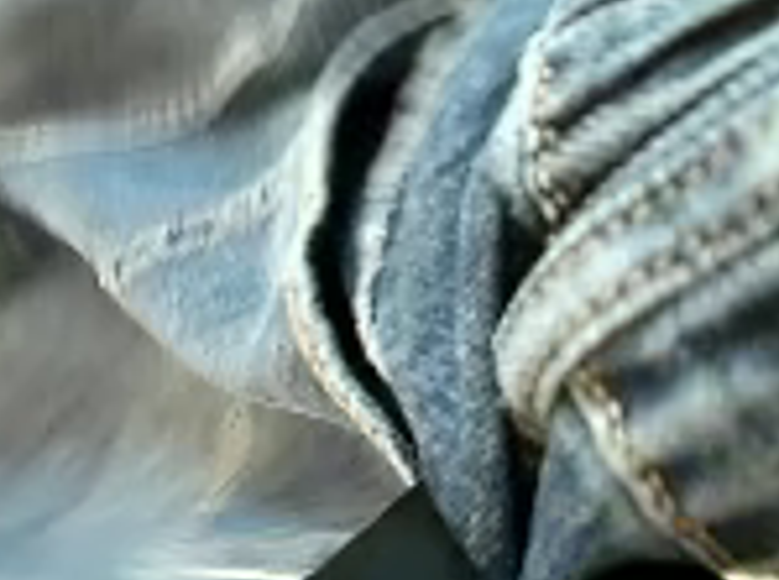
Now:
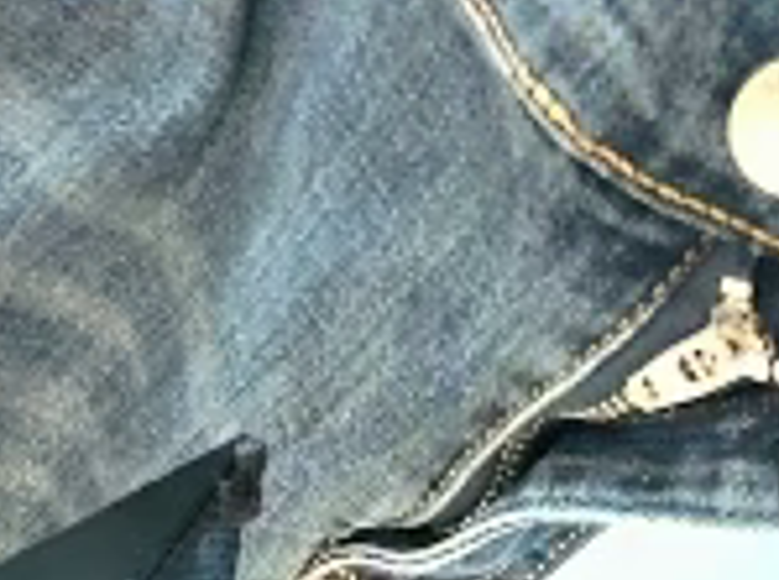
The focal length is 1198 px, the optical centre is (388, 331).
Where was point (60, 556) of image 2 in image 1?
on the gripper
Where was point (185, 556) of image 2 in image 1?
on the gripper
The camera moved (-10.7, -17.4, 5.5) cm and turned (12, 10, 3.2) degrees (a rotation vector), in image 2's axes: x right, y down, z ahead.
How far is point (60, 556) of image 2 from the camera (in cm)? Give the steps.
Same point in image 1: it moves with the camera, so can't triangulate
Depth ≈ 12.4 cm
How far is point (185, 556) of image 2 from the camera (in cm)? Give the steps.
Same point in image 1: it moves with the camera, so can't triangulate
Depth ≈ 13.6 cm
